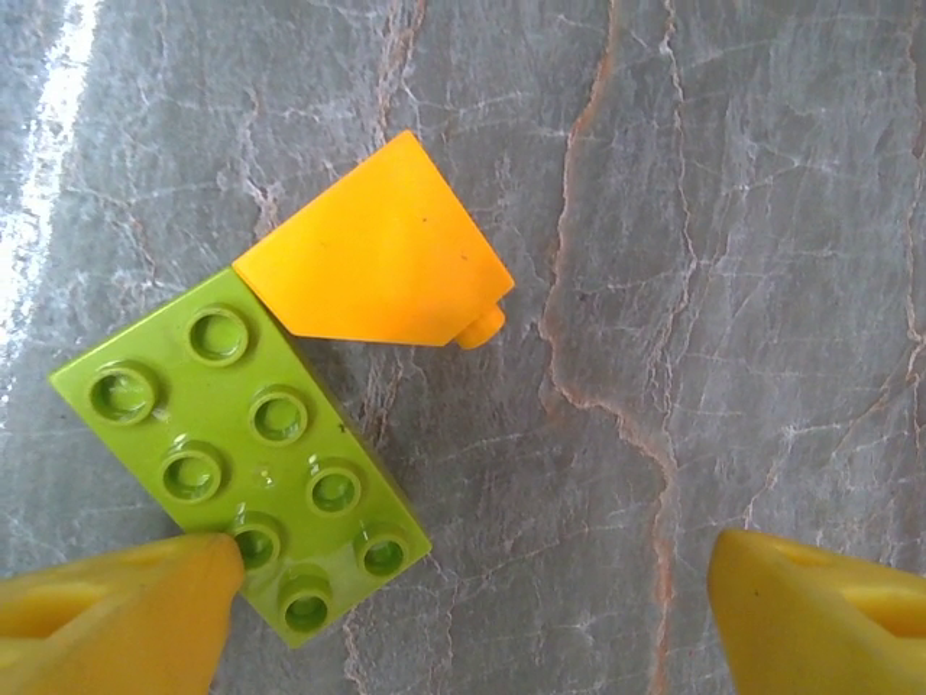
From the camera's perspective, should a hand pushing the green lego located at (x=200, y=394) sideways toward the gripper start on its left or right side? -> left
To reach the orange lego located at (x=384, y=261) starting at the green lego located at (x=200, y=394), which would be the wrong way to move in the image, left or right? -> left
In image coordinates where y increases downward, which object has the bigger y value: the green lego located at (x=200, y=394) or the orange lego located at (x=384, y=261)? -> the green lego
